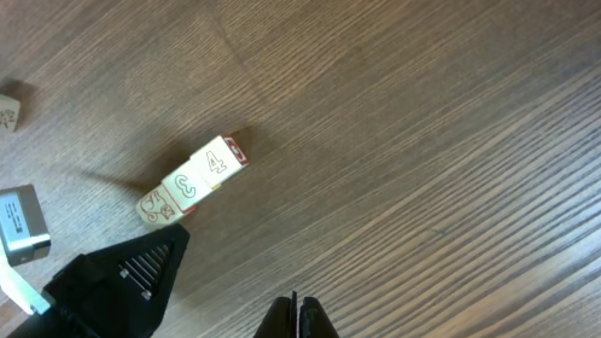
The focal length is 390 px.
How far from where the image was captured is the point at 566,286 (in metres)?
0.314

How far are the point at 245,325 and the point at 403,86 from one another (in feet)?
0.791

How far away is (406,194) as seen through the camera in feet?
1.040

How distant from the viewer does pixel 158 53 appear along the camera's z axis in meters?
0.323

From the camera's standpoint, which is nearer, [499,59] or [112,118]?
[499,59]

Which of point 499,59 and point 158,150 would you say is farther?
point 158,150

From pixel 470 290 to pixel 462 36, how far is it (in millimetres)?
203

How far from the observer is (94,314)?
21.9 centimetres

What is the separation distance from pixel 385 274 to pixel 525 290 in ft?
0.372

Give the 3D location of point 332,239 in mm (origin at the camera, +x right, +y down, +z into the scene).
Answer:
(27, 59, 326)

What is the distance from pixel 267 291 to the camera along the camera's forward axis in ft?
1.099

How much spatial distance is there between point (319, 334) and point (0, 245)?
23.2cm

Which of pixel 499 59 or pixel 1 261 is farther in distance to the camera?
pixel 499 59

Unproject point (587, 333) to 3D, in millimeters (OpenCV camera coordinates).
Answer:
(234, 134, 317)

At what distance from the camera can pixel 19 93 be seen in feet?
1.104

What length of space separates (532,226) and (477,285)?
0.065 meters

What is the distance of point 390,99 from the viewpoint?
1.019 feet

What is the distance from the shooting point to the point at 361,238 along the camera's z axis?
32.3 cm

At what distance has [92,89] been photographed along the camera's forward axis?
331 mm

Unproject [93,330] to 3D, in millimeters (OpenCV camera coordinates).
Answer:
(-114, 89, 212)

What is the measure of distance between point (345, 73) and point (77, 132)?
234mm
